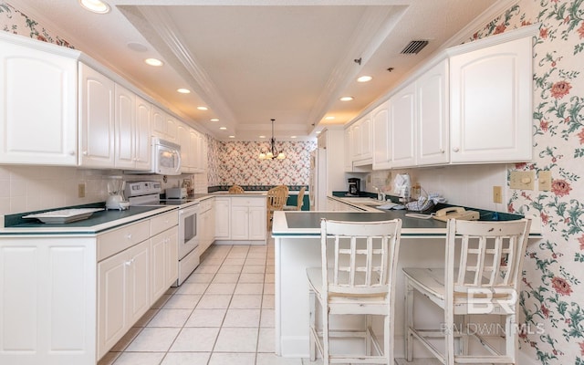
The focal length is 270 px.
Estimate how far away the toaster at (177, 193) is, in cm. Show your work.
Opposite edges: (165, 193), (187, 193)
Actual span ≈ 30.7 cm
Span in the image = 187 - 165 = 22 px
Depth = focal length * actual span / span in the image = 270 * 30.7 / 22 = 376.8 cm
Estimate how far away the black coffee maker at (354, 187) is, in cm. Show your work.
Opposite edges: (354, 177), (354, 195)
Actual span ≈ 30.1 cm
Span in the image = 195 - 177 = 18 px
Depth = focal length * actual span / span in the image = 270 * 30.1 / 18 = 451.5 cm
